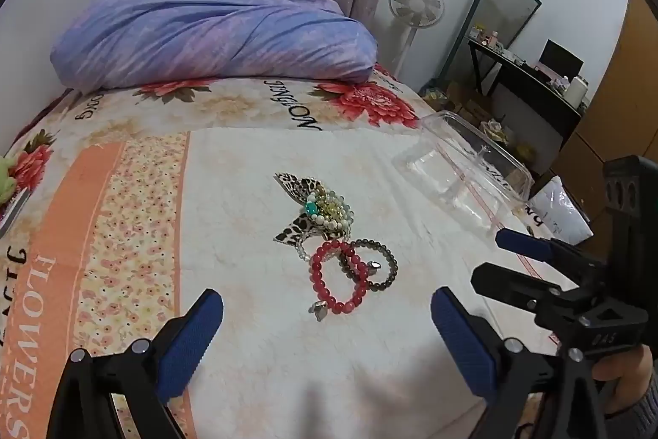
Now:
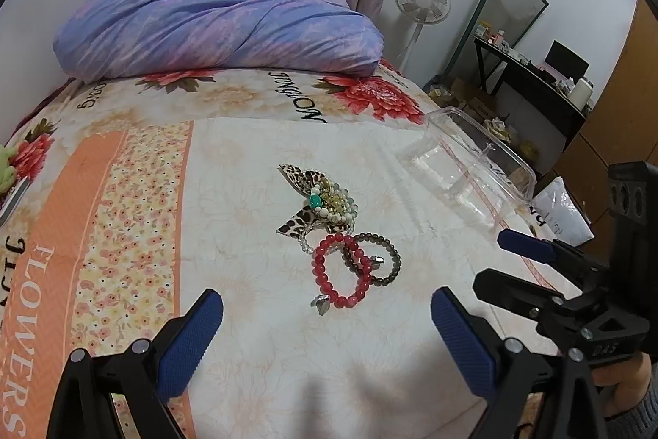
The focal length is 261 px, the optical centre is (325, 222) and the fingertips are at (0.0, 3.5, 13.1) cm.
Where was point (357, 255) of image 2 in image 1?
[354, 261]
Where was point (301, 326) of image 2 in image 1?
[301, 332]
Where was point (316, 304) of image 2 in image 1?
[314, 310]
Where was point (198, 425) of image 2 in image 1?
[200, 430]
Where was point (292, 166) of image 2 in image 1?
[288, 175]
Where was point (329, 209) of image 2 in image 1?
[325, 216]
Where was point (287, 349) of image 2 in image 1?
[287, 355]
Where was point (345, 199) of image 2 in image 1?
[341, 206]
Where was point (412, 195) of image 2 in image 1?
[408, 201]
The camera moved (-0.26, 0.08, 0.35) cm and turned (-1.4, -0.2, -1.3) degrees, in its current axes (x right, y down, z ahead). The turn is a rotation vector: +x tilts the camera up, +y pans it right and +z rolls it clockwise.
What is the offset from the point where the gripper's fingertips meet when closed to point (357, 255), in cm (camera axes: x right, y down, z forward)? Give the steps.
In image 1: (354, 261)
Lens distortion: small
Without the rotation = (354, 261) rotated by (1.4, 0.2, 1.3) degrees = (354, 255)
Parallax in x = 354 - 357 = -3 px, too small to triangulate
Depth ≈ 26.4 cm
Right of the camera = (x - centre x) * depth / focal length = (357 - 325) * 26.4 / 261 = 3.2 cm
Down from the camera = (y - centre y) * depth / focal length = (255 - 222) * 26.4 / 261 = 3.3 cm
From the fingertips = (right, down, depth) - fingertips = (3.2, 3.3, 26.4) - (0.0, 3.5, 13.1) = (3.2, -0.2, 13.3) cm
Between the fingers? no
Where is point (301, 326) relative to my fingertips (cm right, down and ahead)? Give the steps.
In image 1: (301, 332)
Lens distortion: small
Without the rotation = (301, 332) rotated by (1.4, 0.2, 1.3) degrees = (300, 324)
Parallax in y = 324 - 326 = -2 px, too small to triangulate
Depth ≈ 21.0 cm
Right of the camera ≈ -2.1 cm
Down from the camera ≈ 8.9 cm
From the fingertips = (right, down, depth) - fingertips = (-2.1, 8.9, 21.0) - (0.0, 3.5, 13.1) = (-2.1, 5.4, 7.9) cm
Between the fingers? no
